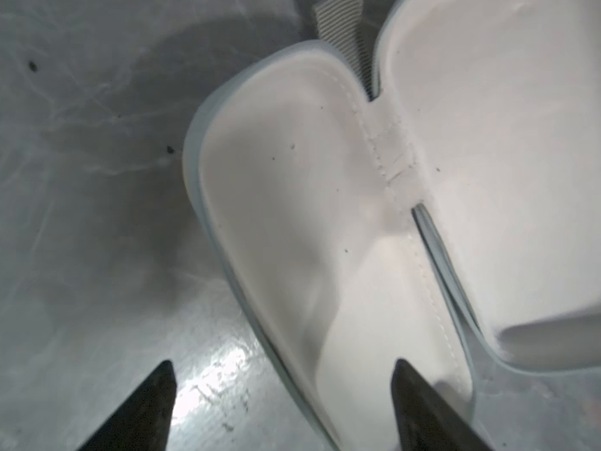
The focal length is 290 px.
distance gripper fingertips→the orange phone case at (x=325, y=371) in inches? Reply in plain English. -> This image doesn't seem to have an orange phone case in it.
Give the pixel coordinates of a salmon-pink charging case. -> This photo doesn't show any salmon-pink charging case.
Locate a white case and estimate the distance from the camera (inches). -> (x=296, y=210), 4.7in
